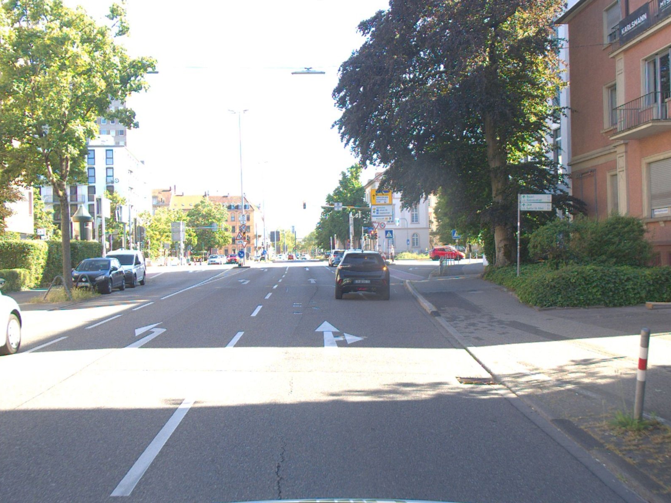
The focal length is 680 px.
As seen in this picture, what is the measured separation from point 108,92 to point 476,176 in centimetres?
1592

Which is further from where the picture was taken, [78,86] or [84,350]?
[78,86]

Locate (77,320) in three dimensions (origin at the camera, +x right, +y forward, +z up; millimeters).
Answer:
(-6314, 16442, -1620)

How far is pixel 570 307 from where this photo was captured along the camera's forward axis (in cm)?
1670

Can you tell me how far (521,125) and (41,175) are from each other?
2037cm

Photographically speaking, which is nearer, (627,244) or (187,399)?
(187,399)

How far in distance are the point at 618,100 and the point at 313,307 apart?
1508 cm

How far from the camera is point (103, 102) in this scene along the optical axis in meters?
23.6

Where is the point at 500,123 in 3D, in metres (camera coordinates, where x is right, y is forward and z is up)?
(6.41, 26.43, 4.75)

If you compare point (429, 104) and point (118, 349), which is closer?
point (118, 349)

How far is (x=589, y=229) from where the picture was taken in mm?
21470

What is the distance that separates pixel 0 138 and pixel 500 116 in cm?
1823

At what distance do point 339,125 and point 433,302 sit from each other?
15843 millimetres

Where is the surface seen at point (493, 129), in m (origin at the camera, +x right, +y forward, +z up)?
(7.09, 30.58, 5.22)

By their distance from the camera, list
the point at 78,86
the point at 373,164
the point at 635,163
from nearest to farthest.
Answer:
the point at 78,86, the point at 635,163, the point at 373,164

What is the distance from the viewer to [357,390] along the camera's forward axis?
7.72 meters

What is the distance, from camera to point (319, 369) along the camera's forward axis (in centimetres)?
896

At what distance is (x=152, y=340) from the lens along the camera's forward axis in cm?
1184

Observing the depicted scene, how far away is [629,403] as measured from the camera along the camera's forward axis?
6.68 m

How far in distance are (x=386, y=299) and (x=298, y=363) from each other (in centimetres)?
1201

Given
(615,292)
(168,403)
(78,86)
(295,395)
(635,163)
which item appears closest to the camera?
(168,403)

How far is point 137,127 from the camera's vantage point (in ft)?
91.7

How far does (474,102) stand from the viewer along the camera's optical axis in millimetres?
25909
